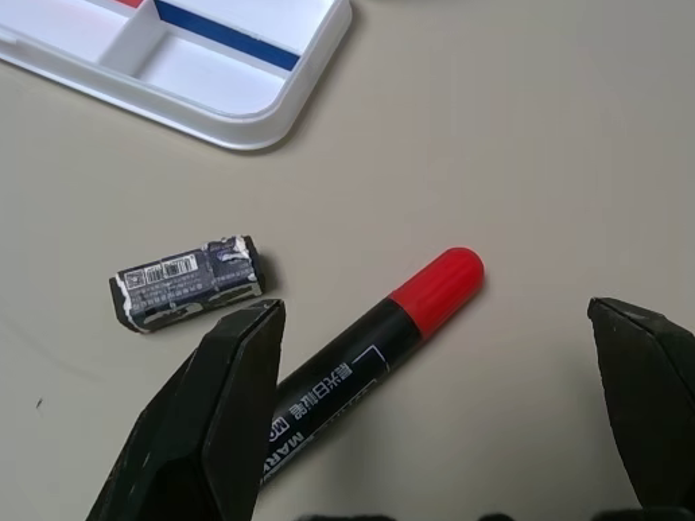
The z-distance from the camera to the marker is 15.4cm.
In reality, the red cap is 1.7cm wide.
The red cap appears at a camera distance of 16.8cm.
